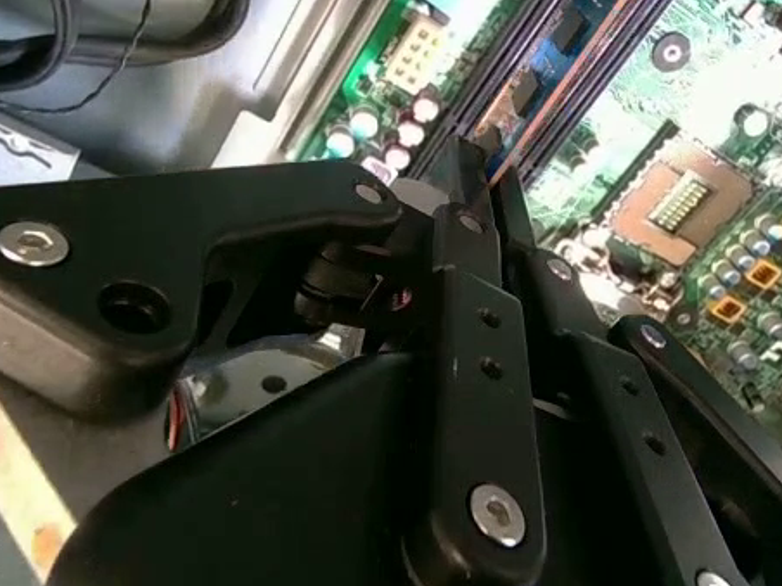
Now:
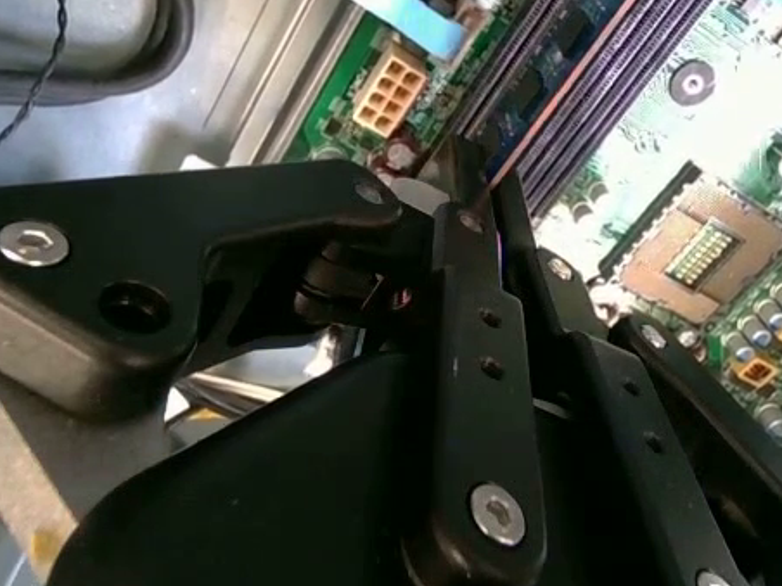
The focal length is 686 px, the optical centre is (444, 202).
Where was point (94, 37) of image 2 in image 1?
[171, 6]
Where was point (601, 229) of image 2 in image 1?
[593, 179]
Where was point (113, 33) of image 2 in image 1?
[185, 3]
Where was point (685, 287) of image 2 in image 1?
[667, 232]
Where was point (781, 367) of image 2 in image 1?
[750, 307]
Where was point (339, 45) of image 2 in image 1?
[375, 16]
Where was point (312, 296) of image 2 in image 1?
on the gripper
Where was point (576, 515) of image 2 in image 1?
on the gripper
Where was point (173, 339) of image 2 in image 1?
on the gripper
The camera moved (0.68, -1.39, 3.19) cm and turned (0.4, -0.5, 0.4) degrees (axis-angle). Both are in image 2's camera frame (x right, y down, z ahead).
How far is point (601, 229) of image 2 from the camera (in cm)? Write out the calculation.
Same point in image 1: (593, 179)
Lens distortion: small
Without the rotation = (593, 179) rotated by (-0.4, 0.5, -0.4) degrees = (599, 183)
Shift in y = 183 - 229 = -46 px
Pixels from centre = 183 - 202 = -19 px
Depth = (focal length * move down - pixels from centre * move ahead) / shift = (686 * (-1.39) - (-19) * 3.19) / (-46) = (-953.54 - (-60.61)) / (-46) = -892.93 / (-46) = 19.4 cm
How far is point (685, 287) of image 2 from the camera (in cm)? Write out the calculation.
Same point in image 1: (667, 232)
Lens distortion: small
Without the rotation = (667, 232) rotated by (-0.4, 0.5, -0.4) degrees = (674, 235)
Shift in y = 235 - 287 = -52 px
Pixels from centre = 235 - 202 = 33 px
Depth = (focal length * move down - pixels from centre * move ahead) / shift = (686 * (-1.39) - 33 * 3.19) / (-52) = (-953.54 - 105.27) / (-52) = -1058.81 / (-52) = 20.4 cm
